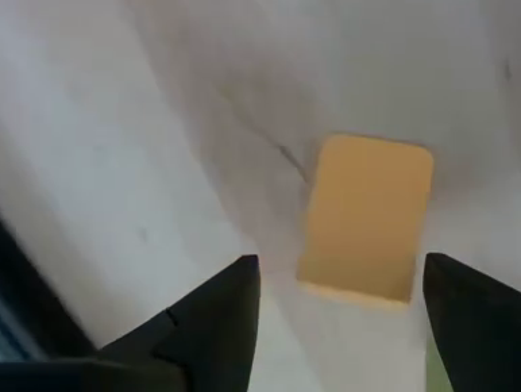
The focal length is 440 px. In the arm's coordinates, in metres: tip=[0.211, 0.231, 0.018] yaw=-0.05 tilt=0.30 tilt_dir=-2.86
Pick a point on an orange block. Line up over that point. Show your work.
Orange block: at (367, 216)
Spot straight below the gripper: (351, 248)
Offset right in the picture ~ 0.004 m
Offset up in the picture ~ 0.007 m
Picture right, in the arm's axes = (cos(yaw), sin(yaw)) = (cos(-0.05), sin(-0.05)) = (0.999, -0.050)
Picture up, in the arm's axes = (-sin(yaw), cos(yaw)) = (0.050, 0.999)
Move = offset right * picture right + offset up * picture up = 0.004 * (0.999, -0.050) + 0.007 * (0.050, 0.999) = (0.004, 0.007) m
New position = tip + move = (0.211, 0.231) + (0.004, 0.007) = (0.215, 0.238) m
Distance to move = sqrt(0.004**2 + 0.007**2) = 0.008 m
Lined up to begin with (within 0.02 m)? 0.008 < 0.02, so yes
